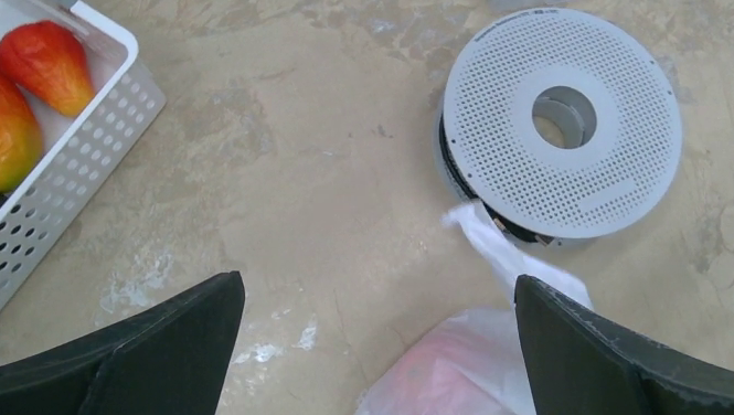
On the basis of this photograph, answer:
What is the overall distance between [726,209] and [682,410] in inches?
18.67

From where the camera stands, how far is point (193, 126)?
0.437 m

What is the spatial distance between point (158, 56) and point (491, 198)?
330 millimetres

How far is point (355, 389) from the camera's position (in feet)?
1.275

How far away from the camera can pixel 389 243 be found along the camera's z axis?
415 millimetres

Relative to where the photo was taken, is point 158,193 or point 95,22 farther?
point 158,193

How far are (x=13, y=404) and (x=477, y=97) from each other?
35.6cm

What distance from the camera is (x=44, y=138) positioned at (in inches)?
16.75

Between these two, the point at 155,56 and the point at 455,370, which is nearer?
the point at 455,370

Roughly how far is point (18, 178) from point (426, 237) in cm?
33.1

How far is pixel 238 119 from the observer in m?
0.438

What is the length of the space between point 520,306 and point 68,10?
395 mm

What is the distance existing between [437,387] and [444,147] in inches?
8.21

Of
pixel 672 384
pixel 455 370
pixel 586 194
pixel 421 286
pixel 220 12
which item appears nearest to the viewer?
pixel 672 384

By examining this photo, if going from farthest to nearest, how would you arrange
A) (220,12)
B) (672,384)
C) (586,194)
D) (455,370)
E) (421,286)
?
(220,12)
(421,286)
(586,194)
(455,370)
(672,384)

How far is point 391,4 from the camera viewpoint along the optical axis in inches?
18.35

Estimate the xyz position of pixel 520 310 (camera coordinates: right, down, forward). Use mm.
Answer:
(46, 31, 140)

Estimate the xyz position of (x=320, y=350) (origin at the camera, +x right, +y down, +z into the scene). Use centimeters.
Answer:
(-3.8, 11.8, 39.6)

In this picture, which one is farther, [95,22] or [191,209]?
[191,209]

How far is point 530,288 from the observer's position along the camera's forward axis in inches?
5.12

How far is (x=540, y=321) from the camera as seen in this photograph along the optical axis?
0.120 metres

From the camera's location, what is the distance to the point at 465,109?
372 mm

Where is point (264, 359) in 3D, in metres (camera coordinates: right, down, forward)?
(-0.083, 0.124, 0.394)
